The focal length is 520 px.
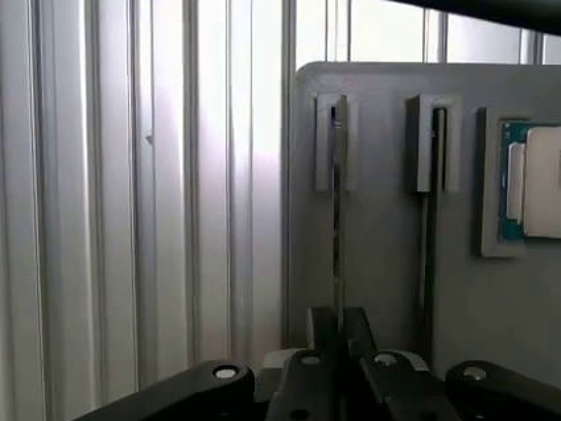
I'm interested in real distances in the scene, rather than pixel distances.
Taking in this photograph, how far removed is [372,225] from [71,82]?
13.6 cm

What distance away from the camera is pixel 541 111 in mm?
198

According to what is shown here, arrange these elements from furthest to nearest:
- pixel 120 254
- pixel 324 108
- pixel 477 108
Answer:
pixel 120 254 > pixel 477 108 > pixel 324 108

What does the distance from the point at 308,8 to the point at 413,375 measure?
0.15 meters

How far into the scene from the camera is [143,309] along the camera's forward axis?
0.732 ft

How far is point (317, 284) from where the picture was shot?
211mm

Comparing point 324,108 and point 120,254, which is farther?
point 120,254

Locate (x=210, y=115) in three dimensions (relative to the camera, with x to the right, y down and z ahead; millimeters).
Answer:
(-29, -39, 213)

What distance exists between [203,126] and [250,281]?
0.07 metres

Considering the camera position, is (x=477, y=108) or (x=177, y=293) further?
(x=177, y=293)

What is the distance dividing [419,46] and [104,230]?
0.492 feet

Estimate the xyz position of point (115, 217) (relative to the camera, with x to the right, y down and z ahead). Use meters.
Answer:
(-0.069, 0.003, 0.219)

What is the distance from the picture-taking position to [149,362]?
225 mm

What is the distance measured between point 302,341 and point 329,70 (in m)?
0.11

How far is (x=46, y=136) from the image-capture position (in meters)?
0.22

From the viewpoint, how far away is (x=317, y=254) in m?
0.21

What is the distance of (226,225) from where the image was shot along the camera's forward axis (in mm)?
218

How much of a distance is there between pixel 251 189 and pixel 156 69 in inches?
2.46

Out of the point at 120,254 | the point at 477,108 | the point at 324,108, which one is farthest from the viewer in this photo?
the point at 120,254

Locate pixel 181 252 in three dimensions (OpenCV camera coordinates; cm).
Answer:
(-4.1, 1.8, 21.9)

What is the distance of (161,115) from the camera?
214 mm

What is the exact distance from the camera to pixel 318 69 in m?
0.20

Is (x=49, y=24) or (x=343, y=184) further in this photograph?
(x=49, y=24)
